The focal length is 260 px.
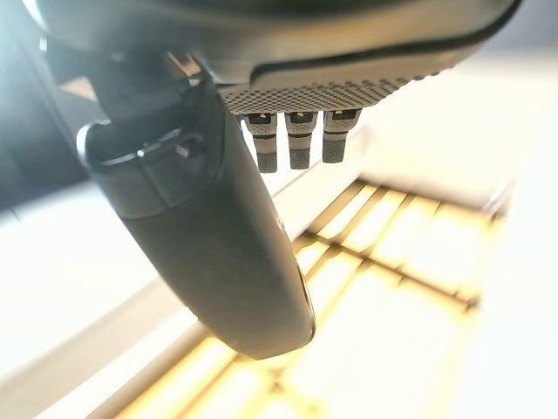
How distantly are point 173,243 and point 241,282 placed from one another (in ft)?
0.069

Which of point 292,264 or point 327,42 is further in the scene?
point 292,264

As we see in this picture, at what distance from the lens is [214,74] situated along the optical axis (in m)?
0.058

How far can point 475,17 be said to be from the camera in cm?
4.6

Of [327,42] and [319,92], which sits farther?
[319,92]

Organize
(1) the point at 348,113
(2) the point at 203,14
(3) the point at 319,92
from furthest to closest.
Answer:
(1) the point at 348,113
(3) the point at 319,92
(2) the point at 203,14

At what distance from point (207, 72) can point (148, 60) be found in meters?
0.012

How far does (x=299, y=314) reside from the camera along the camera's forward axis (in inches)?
3.58

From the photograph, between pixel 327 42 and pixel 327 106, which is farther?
pixel 327 106

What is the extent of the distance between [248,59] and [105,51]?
0.083ft

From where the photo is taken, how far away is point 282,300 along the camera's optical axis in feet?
0.263

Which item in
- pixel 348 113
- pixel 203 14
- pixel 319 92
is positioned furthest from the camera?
pixel 348 113

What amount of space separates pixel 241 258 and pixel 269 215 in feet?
0.045

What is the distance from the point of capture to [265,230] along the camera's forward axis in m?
0.067

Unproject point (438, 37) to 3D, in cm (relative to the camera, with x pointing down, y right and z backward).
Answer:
(-3.3, 2.9, -4.8)

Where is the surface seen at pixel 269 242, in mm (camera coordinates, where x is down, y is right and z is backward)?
(6, -2, -69)

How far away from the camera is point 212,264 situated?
65mm

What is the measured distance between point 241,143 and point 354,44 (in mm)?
30

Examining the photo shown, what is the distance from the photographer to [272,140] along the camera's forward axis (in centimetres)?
15.5

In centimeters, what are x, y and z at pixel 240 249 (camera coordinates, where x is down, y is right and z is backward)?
(0.7, -0.9, -6.4)

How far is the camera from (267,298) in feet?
0.251

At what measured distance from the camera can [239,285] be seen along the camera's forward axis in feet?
0.232
